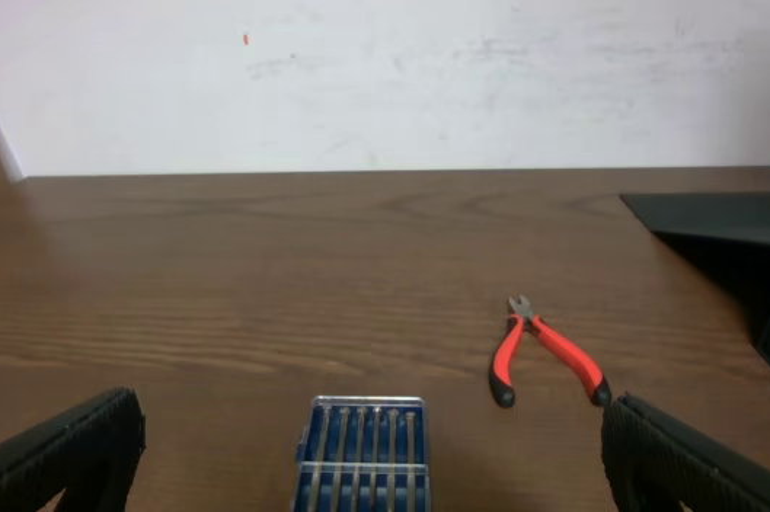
Is the gripper more to the left than the handle seen at (498, 373) is? Answer yes or no. -> Yes.
Determine the axial distance between the fingertips and the handle seen at (498, 373). -> Approx. 168 millimeters.
